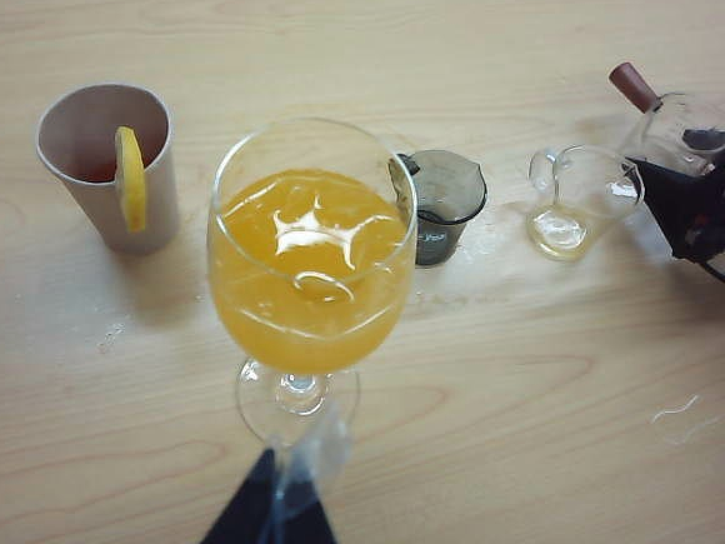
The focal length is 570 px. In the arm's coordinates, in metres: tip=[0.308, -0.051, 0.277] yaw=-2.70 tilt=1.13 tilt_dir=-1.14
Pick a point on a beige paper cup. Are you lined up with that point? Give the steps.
Beige paper cup: pixel (76, 130)
Where the gripper would land if lowered vertically: below the image
Gap right in the image: about -0.146 m
Gap up in the image: about 0.230 m
Image right, in the arm's axes = (cos(yaw), sin(yaw)) = (cos(-2.70), sin(-2.70)) = (-0.904, -0.427)
Image up, in the arm's axes = (-sin(yaw), cos(yaw)) = (0.427, -0.904)
Move = gap right * image right + gap up * image up = -0.146 * (-0.904, -0.427) + 0.230 * (0.427, -0.904) = (0.230, -0.146) m
New position = tip + move = (0.308, -0.051) + (0.230, -0.146) = (0.538, -0.197) m
Length of the move = sqrt(0.230^2 + (-0.146)^2) = 0.272 m
Lined up (within 0.02 m)? 0.272 >= 0.02, so no
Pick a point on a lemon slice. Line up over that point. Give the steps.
Lemon slice: pixel (129, 180)
Where the gripper would land if lowered vertically: below the image
Gap right in the image: about -0.089 m
Gap up in the image: about 0.158 m
Image right, in the arm's axes = (cos(yaw), sin(yaw)) = (cos(-2.70), sin(-2.70)) = (-0.904, -0.427)
Image up, in the arm's axes = (-sin(yaw), cos(yaw)) = (0.427, -0.904)
Move = gap right * image right + gap up * image up = -0.089 * (-0.904, -0.427) + 0.158 * (0.427, -0.904) = (0.148, -0.105) m
New position = tip + move = (0.308, -0.051) + (0.148, -0.105) = (0.456, -0.156) m
Length of the move = sqrt(0.148^2 + (-0.105)^2) = 0.181 m
Already lined up (within 0.02 m)? 0.181 >= 0.02, so no
